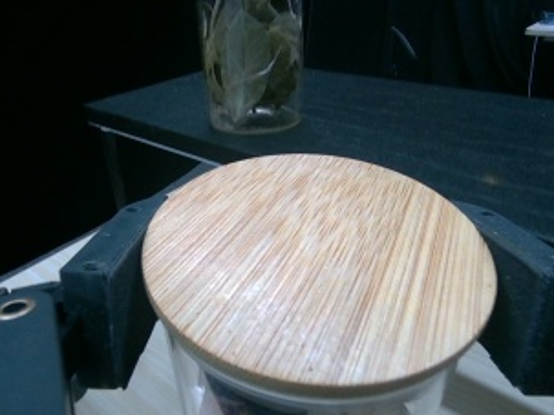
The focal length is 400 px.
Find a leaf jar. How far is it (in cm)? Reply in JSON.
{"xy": [249, 10], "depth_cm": 21.9}
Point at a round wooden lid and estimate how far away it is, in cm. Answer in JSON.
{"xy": [319, 273], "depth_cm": 6.1}
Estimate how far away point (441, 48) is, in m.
2.081
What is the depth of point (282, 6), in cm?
22.8
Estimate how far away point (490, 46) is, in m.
1.944
